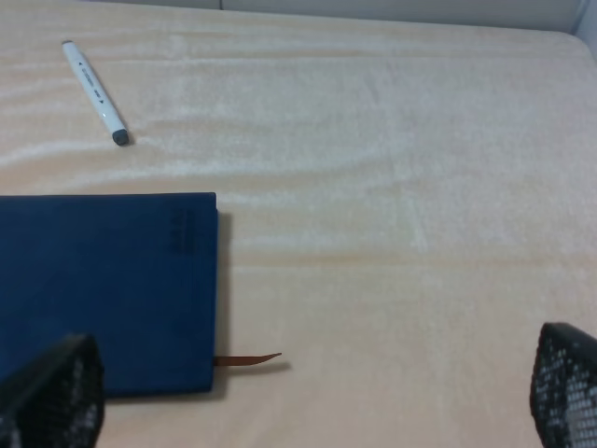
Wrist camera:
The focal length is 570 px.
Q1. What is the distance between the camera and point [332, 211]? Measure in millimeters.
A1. 463 mm

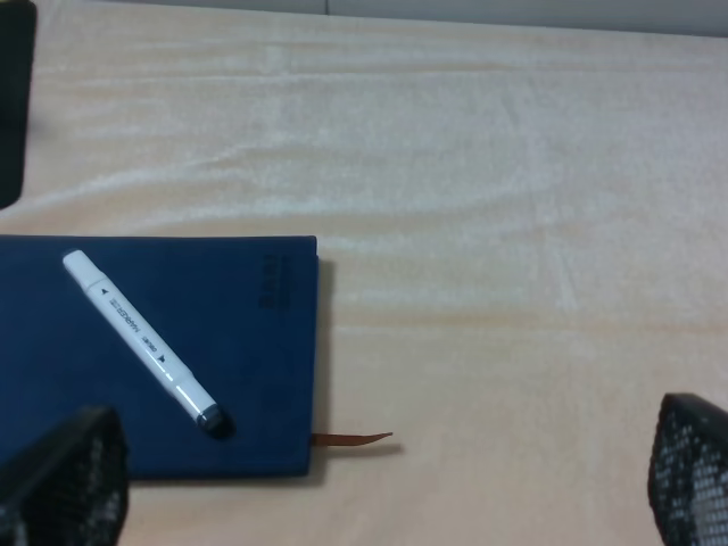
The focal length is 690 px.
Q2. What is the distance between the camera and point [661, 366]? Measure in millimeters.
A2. 412 mm

